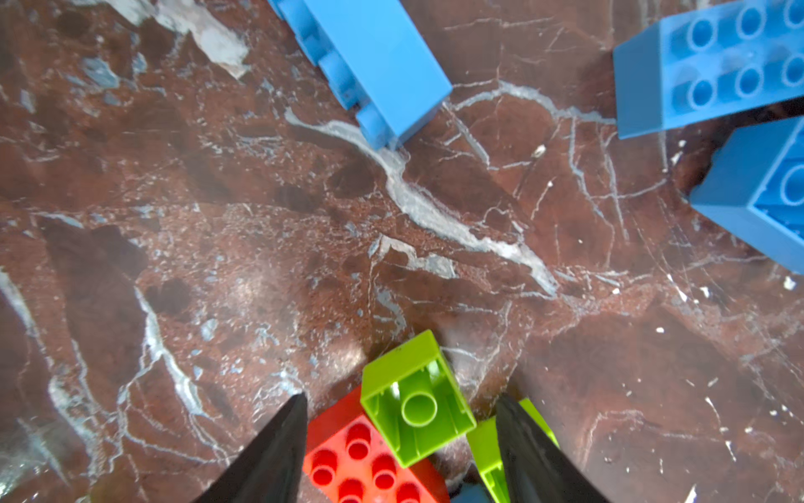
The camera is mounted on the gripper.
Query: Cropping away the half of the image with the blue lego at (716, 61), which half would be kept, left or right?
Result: Left.
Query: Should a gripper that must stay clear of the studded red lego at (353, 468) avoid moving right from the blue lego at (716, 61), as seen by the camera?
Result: No.
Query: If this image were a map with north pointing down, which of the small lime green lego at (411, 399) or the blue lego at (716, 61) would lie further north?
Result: The small lime green lego.
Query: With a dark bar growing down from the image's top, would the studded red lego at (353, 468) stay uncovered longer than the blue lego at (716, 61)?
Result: Yes.
